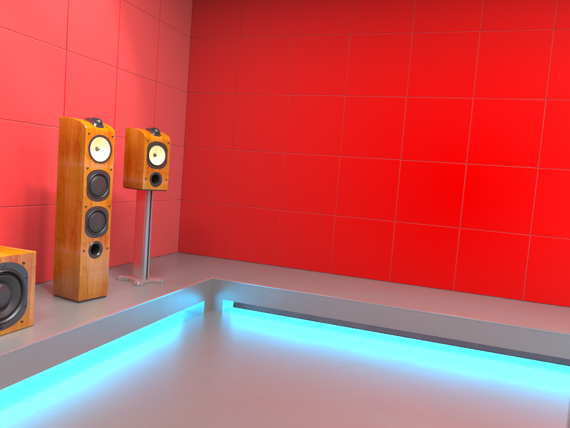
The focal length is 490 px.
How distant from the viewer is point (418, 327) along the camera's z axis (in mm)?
3208

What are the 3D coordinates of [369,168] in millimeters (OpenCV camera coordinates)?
(698, -378, 4060)

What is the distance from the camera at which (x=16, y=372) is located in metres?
2.08

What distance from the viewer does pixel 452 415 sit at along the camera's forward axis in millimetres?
2307

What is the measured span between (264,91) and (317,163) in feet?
2.62

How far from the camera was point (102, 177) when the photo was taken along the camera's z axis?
2835 millimetres

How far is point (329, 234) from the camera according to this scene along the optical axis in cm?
420

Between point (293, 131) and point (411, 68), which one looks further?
point (293, 131)

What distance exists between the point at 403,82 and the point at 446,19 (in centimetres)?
56

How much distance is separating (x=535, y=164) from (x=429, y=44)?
3.98 feet

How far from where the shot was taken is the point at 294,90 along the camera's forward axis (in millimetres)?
4243

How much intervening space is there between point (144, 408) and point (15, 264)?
0.87 metres

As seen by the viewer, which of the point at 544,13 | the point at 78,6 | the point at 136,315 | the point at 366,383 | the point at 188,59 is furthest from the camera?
the point at 188,59

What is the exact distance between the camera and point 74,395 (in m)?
2.22

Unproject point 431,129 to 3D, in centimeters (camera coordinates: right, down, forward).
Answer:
(115, -66, 388)

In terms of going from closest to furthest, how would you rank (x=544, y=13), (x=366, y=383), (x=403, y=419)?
(x=403, y=419)
(x=366, y=383)
(x=544, y=13)

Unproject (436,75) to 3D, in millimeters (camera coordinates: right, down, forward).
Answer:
(1180, -1080, 3853)

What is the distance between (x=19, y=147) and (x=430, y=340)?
9.50ft

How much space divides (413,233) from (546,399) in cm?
165

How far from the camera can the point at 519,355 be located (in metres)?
3.20

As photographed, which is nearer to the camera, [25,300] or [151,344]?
[25,300]

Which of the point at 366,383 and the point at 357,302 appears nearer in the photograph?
the point at 366,383

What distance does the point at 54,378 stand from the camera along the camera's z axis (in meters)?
2.38
